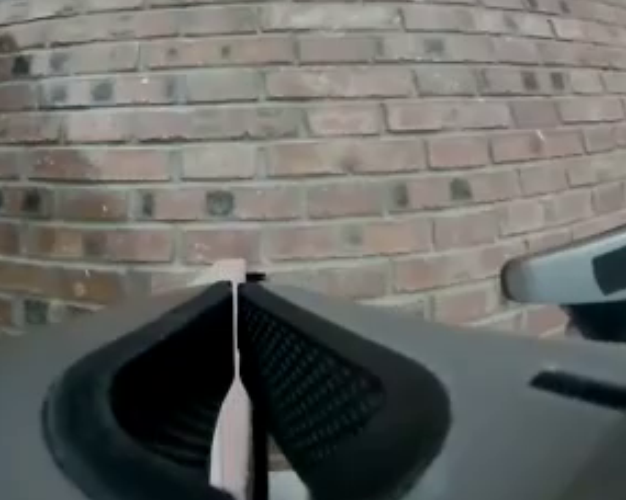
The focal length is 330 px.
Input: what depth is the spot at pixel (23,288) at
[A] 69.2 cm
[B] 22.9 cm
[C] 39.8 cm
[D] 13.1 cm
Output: C
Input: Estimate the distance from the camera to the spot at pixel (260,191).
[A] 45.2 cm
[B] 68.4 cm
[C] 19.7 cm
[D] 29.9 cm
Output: A
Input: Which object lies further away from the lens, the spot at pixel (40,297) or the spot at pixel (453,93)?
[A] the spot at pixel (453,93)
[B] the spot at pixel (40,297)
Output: A
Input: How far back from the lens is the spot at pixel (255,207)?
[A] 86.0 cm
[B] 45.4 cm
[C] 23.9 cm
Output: B
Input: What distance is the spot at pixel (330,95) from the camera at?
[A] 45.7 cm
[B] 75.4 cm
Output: A
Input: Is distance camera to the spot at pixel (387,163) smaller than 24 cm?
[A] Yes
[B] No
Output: B
